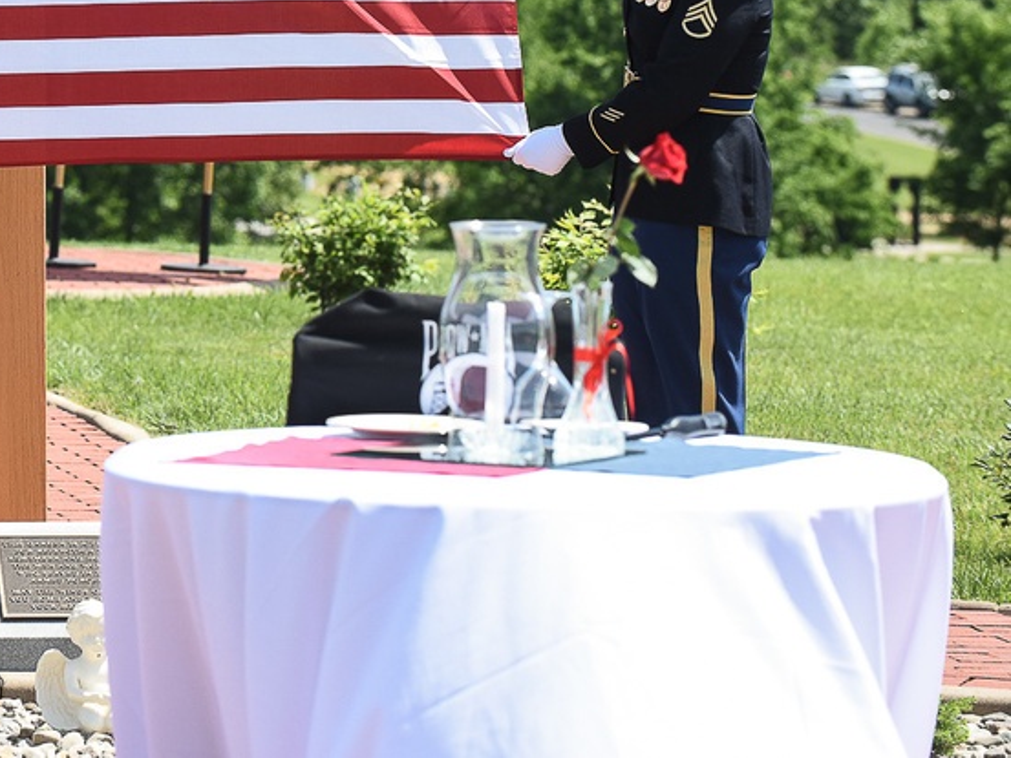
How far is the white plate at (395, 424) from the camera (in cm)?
837.0
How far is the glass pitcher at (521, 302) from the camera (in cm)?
784.2
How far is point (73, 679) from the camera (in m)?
10.256
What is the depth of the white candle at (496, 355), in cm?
780.5
